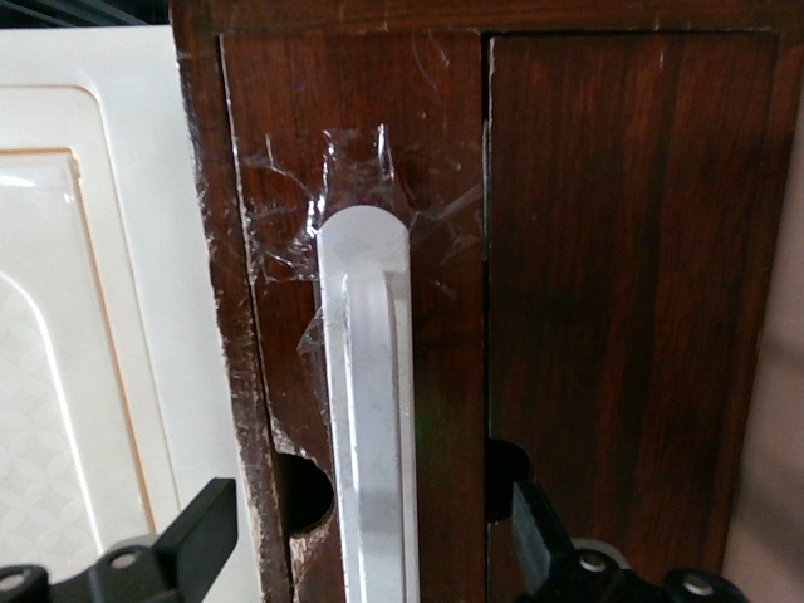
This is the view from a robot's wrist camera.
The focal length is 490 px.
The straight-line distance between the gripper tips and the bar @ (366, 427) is three centimetres.
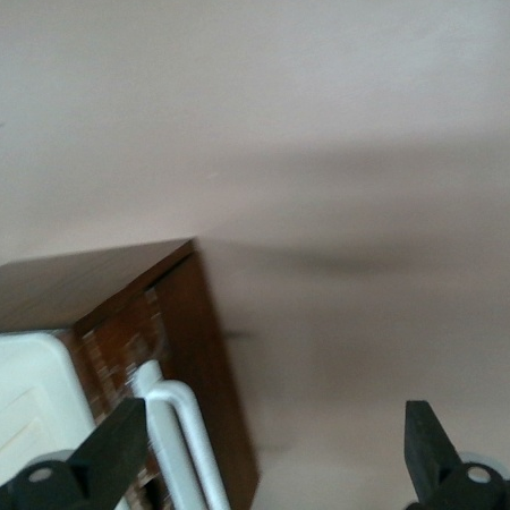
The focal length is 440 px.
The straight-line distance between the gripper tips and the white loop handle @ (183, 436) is twenty-seven centimetres.
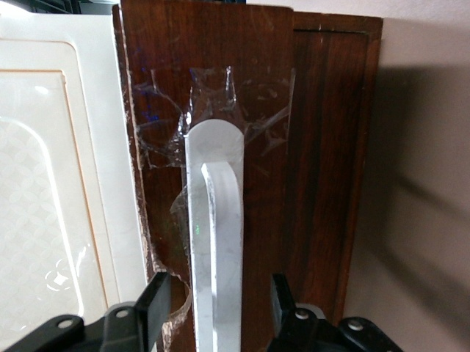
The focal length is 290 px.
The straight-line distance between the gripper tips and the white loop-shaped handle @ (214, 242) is four centimetres.
